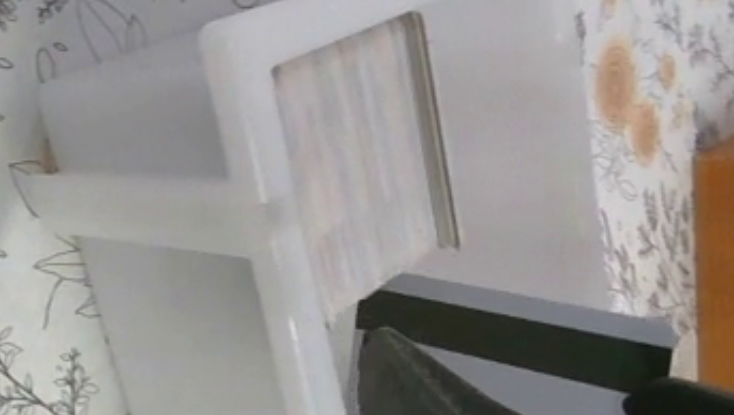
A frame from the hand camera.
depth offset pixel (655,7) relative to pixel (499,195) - 23.5 cm.
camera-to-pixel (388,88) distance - 19.3 cm.
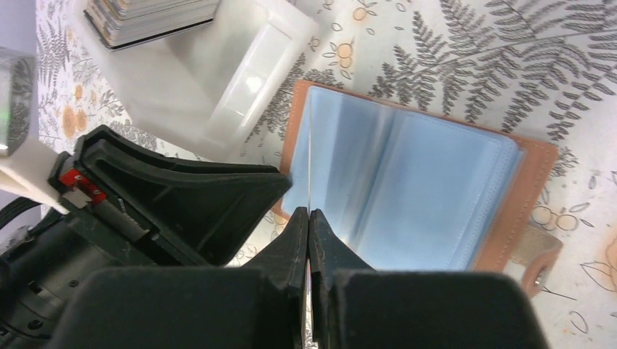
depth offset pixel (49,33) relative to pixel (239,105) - 25.1 cm.
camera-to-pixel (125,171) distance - 15.6 cm.
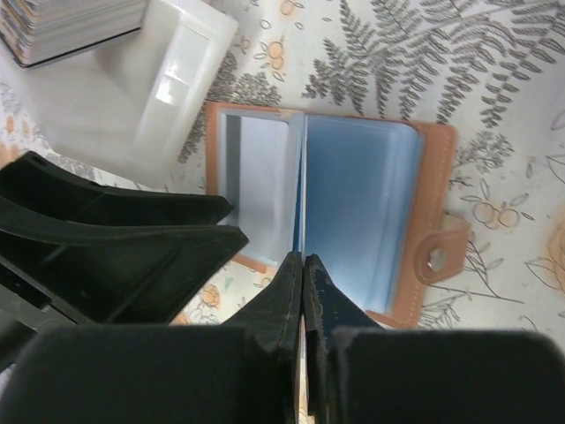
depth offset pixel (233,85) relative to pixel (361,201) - 6.4 cm.
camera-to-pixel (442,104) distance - 17.5 cm.
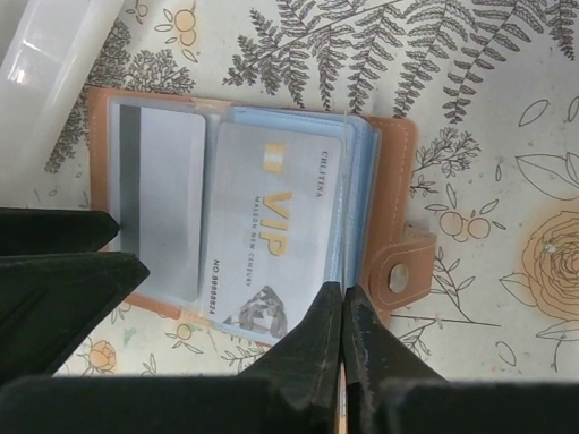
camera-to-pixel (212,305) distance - 21.9 cm.
